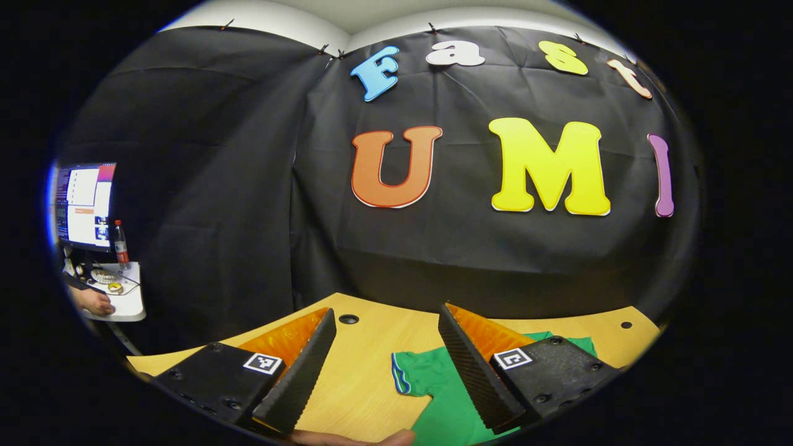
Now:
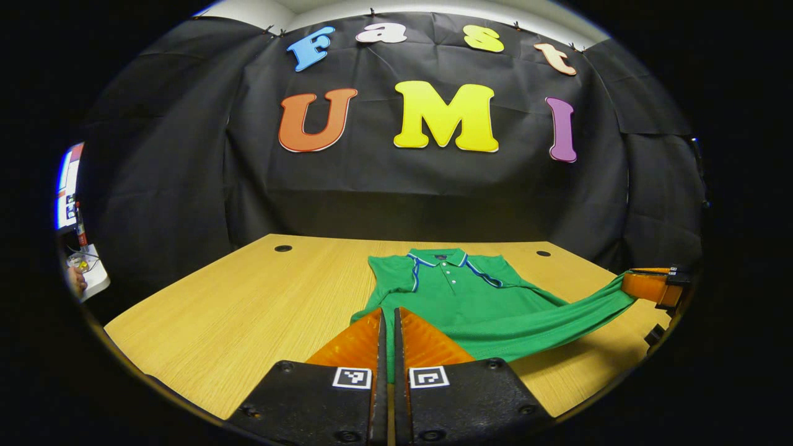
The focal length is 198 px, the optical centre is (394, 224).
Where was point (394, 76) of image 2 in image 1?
[485, 111]
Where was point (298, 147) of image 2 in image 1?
[375, 200]
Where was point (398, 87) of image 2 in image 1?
[492, 126]
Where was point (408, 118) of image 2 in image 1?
[509, 170]
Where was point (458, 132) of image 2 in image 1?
[567, 190]
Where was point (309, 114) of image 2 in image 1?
[386, 159]
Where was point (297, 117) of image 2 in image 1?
[372, 161]
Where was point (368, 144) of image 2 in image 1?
[459, 203]
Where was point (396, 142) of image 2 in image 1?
[495, 204]
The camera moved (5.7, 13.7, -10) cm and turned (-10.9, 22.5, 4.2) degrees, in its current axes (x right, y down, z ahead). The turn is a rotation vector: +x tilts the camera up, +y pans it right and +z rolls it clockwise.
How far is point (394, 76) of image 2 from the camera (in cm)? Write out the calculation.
Match in image 1: (485, 111)
Lens distortion: too large to triangulate
Depth ~ 52.6 cm
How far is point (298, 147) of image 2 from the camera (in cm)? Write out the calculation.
Match in image 1: (375, 200)
Lens distortion: too large to triangulate
Depth ~ 60.0 cm
